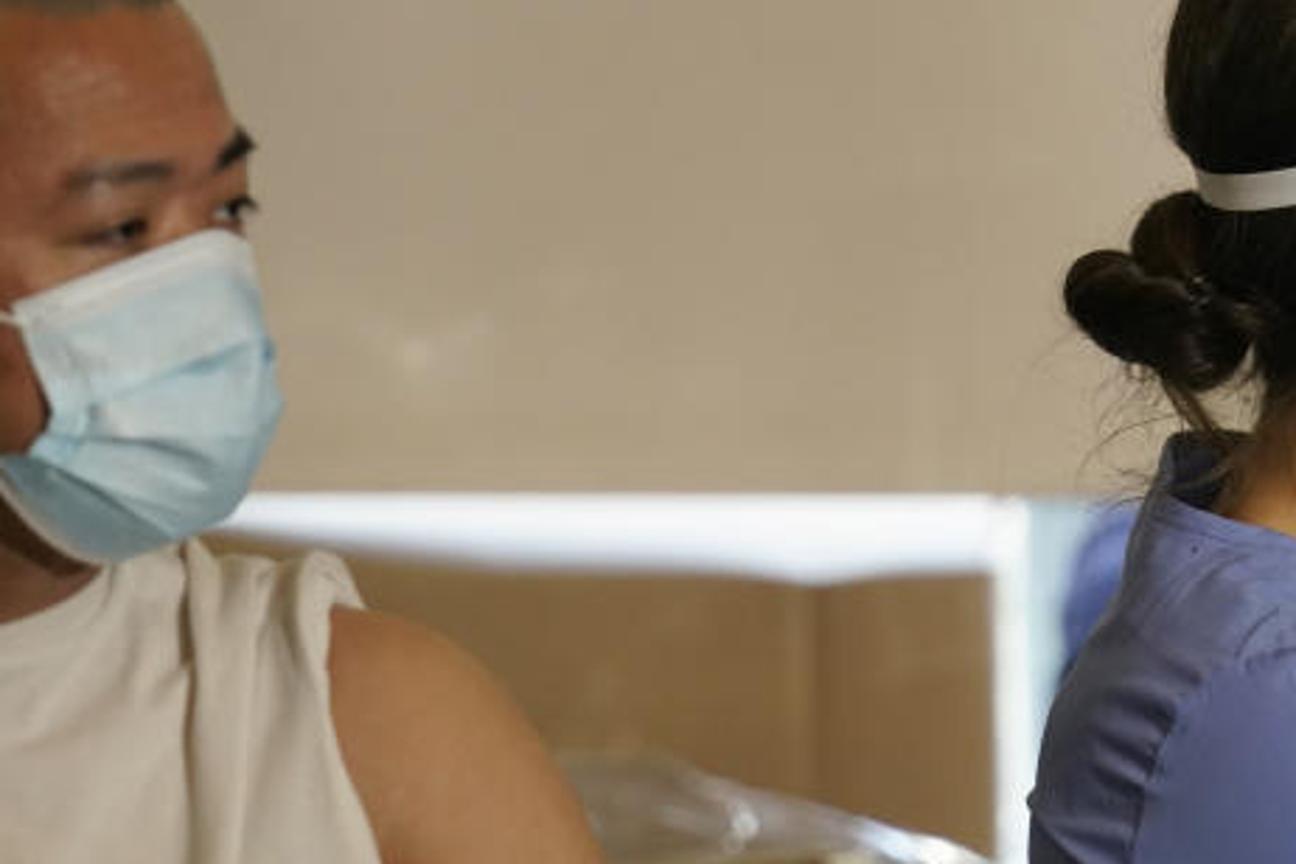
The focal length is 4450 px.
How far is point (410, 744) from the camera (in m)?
1.541
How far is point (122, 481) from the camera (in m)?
1.524
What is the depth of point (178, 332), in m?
1.523
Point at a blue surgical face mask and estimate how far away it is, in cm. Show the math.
Pixel: (130, 394)
Edge pixels: (12, 506), (253, 287)
Apparent size = √((253 − 12)² + (506 − 287)²) = 326 px
Real size ≈ 11.2 cm
Distance from the camera = focal length × real size / apparent size = 4450 × 11.2 / 326 = 152.9 cm
